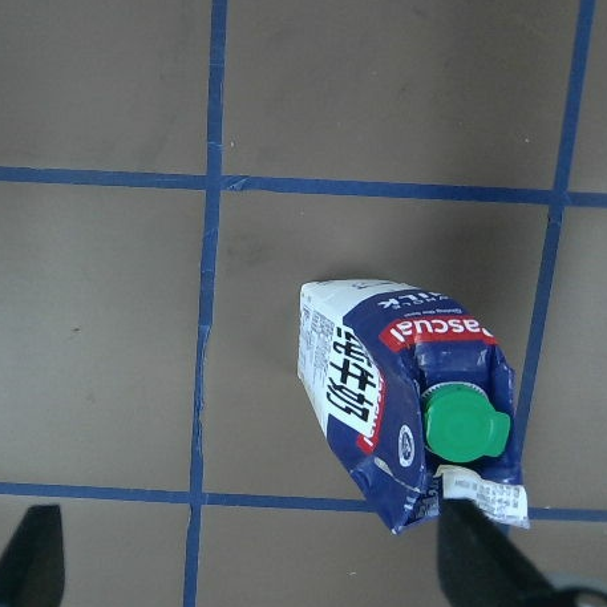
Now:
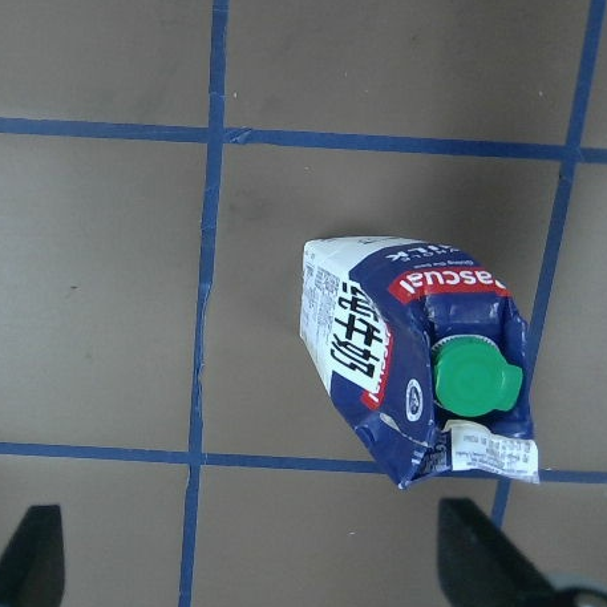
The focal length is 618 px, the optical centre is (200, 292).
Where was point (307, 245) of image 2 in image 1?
[304, 287]
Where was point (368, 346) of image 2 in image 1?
[362, 390]
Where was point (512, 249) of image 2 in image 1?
[504, 290]
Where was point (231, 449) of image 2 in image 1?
[232, 489]
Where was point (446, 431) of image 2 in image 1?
[438, 476]
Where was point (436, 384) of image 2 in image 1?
[426, 430]
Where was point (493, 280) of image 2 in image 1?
[480, 329]
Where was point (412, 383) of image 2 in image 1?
[404, 429]
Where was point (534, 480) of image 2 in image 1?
[524, 524]
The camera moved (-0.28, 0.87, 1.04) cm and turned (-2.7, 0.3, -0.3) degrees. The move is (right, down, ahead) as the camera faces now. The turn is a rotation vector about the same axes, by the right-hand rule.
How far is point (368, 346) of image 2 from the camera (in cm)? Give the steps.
Match in image 1: (362, 390)
Lens distortion: small
With the camera's turn undone = (362, 390) rotated by (2.7, -0.3, 0.3) degrees = (357, 361)
Disparity in y = 361 - 346 = 15 px
Pixels from centre = 361 - 292 = 69 px
Depth = (focal length * move down - pixels from centre * move ahead) / disparity = (618 * 0.87 - 69 * 1.04) / 15 = (537.66 - 71.76) / 15 = 465.9 / 15 = 31.1 cm
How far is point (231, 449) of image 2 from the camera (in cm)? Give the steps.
Match in image 1: (232, 489)
Lens distortion: small
With the camera's turn undone = (232, 489) rotated by (2.7, -0.3, 0.3) degrees = (227, 457)
Disparity in y = 457 - 449 = 8 px, too small to triangulate
Depth ~ 46.7 cm
